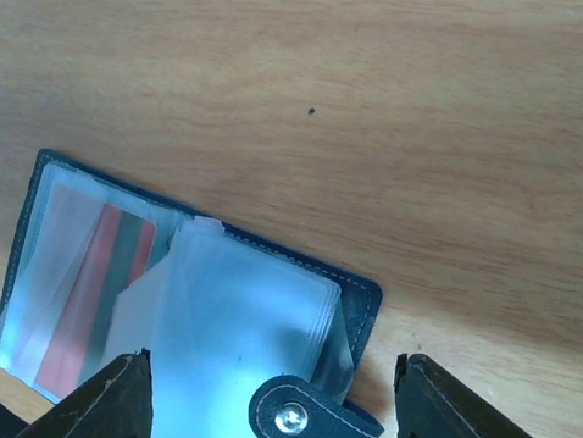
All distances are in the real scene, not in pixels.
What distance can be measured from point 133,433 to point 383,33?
0.14m

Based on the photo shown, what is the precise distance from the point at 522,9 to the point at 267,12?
83 millimetres

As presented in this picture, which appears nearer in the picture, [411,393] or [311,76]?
[411,393]

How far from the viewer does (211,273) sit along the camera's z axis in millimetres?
167

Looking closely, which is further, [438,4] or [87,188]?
[87,188]

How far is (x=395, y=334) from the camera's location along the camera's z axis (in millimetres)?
157

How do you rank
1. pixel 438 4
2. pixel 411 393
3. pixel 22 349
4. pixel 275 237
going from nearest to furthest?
pixel 411 393, pixel 438 4, pixel 275 237, pixel 22 349

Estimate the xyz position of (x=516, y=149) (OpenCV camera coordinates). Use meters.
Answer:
(0.066, -0.021, 0.143)

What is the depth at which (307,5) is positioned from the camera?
165mm

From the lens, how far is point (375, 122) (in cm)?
15.8

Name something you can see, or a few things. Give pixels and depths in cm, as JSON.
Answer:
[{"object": "credit cards", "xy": [92, 287], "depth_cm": 18.8}, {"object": "card holder", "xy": [237, 337], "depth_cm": 16.4}]

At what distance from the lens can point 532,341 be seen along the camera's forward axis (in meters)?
0.14

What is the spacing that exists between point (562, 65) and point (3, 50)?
23.1cm

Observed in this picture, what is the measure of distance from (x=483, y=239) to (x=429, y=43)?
6.3cm

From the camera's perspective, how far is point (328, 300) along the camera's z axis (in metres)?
0.15

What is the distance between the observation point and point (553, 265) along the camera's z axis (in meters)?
0.14

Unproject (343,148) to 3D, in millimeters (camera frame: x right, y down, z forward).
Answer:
(17, -24, 162)

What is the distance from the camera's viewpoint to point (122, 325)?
0.18m
